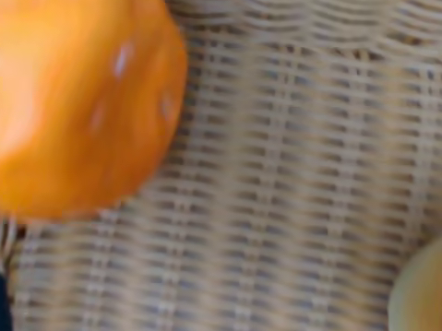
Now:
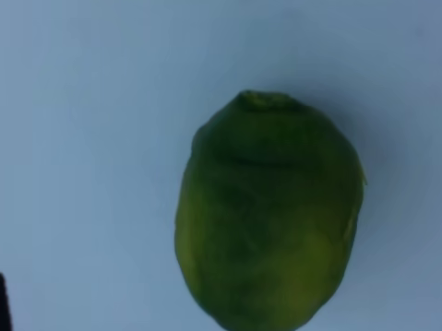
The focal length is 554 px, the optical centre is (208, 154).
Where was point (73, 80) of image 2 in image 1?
out of view
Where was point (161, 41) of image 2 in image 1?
out of view
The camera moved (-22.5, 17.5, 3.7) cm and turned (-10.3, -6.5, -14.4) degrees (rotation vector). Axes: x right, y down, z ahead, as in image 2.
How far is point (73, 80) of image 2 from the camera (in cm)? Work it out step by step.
Same point in image 1: out of view, so can't triangulate
Estimated depth ≈ 22.7 cm
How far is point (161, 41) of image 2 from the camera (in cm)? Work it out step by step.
Same point in image 1: out of view, so can't triangulate
Estimated depth ≈ 22.0 cm
